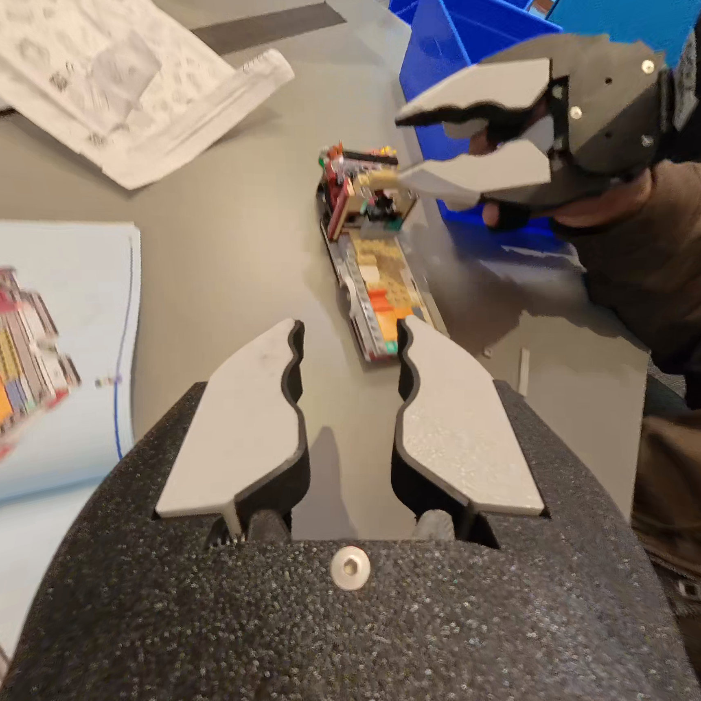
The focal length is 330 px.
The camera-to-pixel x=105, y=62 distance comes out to 0.238 metres.
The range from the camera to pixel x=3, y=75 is 0.233 metres.
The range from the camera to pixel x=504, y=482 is 0.066 metres.
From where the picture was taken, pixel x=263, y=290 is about 0.249 metres away.
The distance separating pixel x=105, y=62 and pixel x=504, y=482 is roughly 0.361 metres.
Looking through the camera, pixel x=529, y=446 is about 0.074 metres away.
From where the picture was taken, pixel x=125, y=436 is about 0.156 metres away.
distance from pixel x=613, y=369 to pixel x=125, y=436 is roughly 0.413 metres
